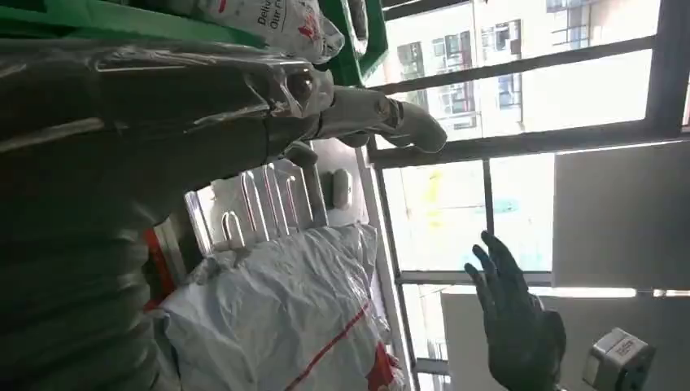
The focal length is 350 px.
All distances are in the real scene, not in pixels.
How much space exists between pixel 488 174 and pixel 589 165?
59.6 cm

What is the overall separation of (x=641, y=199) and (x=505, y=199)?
2.270 ft

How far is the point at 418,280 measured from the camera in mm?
2558

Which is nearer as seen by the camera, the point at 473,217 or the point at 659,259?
the point at 659,259

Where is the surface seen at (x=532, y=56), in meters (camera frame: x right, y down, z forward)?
(0.987, -0.764, 1.875)

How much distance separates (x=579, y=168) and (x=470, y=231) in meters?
0.822

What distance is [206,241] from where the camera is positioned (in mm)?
268

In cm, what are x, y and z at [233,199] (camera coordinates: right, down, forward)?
(-10.7, 0.2, 31.6)

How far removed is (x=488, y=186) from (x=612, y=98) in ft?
2.501

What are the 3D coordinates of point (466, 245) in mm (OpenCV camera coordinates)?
(782, 324, 2351)

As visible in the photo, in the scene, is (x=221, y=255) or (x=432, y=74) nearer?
(x=221, y=255)

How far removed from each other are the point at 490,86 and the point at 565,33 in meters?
0.431

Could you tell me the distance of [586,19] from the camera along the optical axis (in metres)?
1.728

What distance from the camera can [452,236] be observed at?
2.368 metres

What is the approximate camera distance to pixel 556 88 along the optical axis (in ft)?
6.053

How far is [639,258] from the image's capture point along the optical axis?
164.5cm

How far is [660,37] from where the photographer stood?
1559mm

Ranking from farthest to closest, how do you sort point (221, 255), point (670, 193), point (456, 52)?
point (456, 52)
point (670, 193)
point (221, 255)

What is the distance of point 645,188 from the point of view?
1.530m

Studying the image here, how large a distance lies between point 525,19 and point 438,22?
0.464 m

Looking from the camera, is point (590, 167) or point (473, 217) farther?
point (473, 217)

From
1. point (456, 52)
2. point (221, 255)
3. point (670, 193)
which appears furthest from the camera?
point (456, 52)

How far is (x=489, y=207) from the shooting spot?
2.199 metres
